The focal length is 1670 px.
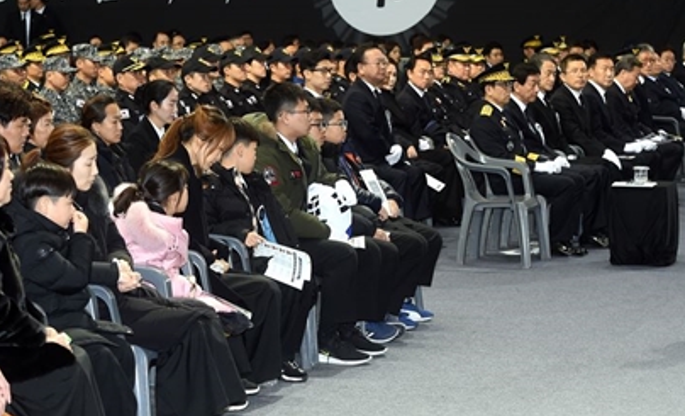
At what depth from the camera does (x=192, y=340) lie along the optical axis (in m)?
5.94

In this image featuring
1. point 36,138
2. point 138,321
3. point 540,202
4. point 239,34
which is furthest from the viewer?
point 239,34

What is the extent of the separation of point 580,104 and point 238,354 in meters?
6.10

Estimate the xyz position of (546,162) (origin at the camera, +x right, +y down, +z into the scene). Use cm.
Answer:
(133, -30, 1090)

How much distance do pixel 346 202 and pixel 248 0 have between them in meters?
11.1

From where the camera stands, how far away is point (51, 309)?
5.57 meters

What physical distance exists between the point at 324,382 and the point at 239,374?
56cm

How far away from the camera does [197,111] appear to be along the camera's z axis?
22.7 feet

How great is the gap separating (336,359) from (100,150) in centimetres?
144

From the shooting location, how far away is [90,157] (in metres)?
5.96

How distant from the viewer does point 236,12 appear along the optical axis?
18.7 m

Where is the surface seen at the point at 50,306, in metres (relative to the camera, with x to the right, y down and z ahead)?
(-0.98, 0.33, 5.57)

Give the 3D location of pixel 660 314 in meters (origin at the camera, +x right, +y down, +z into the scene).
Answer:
(1.65, 0.56, 8.69)

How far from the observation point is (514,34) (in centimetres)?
1836

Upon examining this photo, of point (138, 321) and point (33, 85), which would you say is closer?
point (138, 321)

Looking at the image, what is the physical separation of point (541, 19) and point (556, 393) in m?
11.8

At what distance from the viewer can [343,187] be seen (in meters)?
7.93

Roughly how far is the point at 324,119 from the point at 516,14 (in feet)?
33.1

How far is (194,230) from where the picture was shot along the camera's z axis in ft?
22.5

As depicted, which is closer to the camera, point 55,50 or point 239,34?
point 55,50

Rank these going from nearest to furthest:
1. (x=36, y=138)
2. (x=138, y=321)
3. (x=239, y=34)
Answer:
(x=138, y=321)
(x=36, y=138)
(x=239, y=34)

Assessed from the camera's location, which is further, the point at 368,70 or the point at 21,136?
the point at 368,70

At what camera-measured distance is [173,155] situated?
6.89 m
